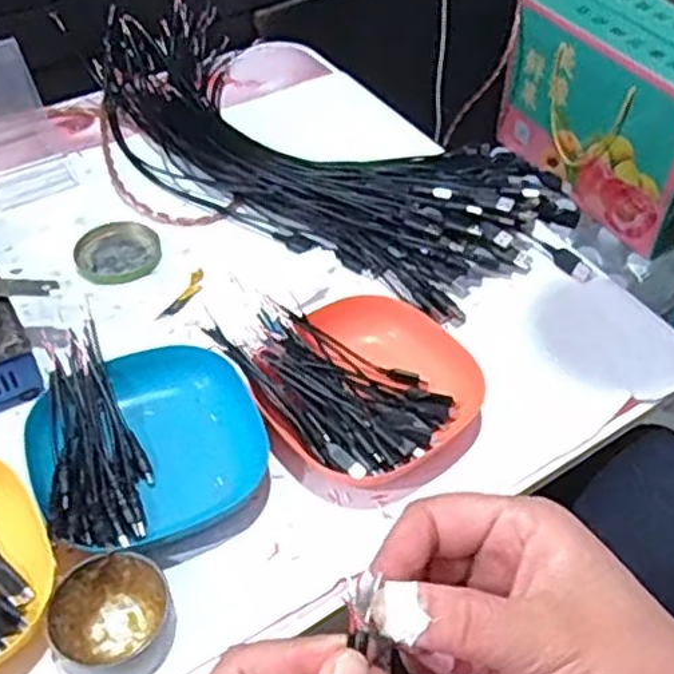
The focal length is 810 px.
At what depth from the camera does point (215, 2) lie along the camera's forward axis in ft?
2.772

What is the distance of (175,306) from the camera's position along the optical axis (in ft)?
2.044

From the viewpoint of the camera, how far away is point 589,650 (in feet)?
0.852

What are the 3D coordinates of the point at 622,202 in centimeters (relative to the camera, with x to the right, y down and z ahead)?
(38.3, -18.0, 108.2)

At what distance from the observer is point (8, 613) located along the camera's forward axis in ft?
1.454

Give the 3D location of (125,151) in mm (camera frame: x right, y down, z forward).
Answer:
(-194, -170, 749)

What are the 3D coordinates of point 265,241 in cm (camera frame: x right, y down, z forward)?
(-5.9, -7.9, 67.0)

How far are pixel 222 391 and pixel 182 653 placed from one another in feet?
0.548

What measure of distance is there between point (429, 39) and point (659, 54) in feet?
0.935

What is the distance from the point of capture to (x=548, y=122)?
1.138 metres

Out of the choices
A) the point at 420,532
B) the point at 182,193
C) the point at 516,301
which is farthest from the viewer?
the point at 182,193

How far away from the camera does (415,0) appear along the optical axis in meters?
1.008

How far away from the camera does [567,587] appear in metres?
0.272

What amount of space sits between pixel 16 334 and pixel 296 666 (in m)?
0.362

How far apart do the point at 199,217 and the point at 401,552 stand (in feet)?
1.532

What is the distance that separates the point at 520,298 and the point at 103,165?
15.44 inches

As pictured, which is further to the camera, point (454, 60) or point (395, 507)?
point (454, 60)

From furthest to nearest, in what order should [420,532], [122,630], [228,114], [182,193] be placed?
1. [228,114]
2. [182,193]
3. [122,630]
4. [420,532]

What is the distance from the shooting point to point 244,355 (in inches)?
21.38

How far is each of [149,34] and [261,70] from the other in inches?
4.67

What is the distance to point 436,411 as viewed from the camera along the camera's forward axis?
54.0 cm

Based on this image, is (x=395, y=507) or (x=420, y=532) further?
(x=395, y=507)

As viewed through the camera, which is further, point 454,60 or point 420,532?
point 454,60
